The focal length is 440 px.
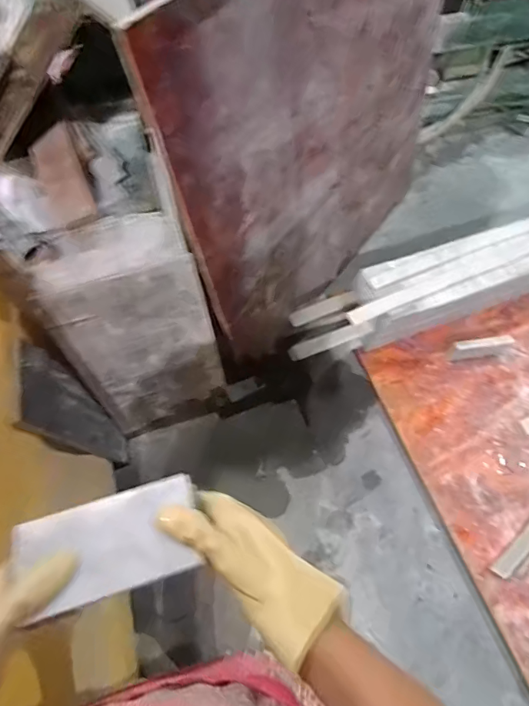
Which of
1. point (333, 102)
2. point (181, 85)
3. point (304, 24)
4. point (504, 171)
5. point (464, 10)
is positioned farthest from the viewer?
point (504, 171)

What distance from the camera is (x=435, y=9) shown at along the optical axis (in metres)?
1.096

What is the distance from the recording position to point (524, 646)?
96.1 cm

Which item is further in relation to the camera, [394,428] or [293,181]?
[394,428]

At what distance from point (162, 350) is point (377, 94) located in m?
0.848

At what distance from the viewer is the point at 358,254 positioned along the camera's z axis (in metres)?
1.551

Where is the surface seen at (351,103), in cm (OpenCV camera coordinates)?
(20.7, -59.8, 99.2)

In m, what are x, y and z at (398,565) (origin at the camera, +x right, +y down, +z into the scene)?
(0.354, 0.550, 1.238)

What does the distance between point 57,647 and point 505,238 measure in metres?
1.307

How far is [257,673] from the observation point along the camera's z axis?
0.481m

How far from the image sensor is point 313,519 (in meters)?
1.247

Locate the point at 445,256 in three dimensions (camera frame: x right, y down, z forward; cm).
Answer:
(46.8, -25.3, 111.7)

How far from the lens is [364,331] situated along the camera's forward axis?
1.089m

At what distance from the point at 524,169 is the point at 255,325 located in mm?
1572

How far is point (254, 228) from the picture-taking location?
97.8 centimetres

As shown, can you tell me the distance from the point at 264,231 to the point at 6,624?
835mm

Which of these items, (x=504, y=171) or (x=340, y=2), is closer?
(x=340, y=2)

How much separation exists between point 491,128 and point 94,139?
183.7 centimetres

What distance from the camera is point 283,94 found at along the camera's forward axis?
797 millimetres

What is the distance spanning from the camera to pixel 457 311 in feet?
3.785

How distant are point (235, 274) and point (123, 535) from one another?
2.325 ft

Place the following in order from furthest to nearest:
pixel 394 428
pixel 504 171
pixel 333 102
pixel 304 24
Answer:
pixel 504 171, pixel 394 428, pixel 333 102, pixel 304 24

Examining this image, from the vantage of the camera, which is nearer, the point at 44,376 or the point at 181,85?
the point at 181,85
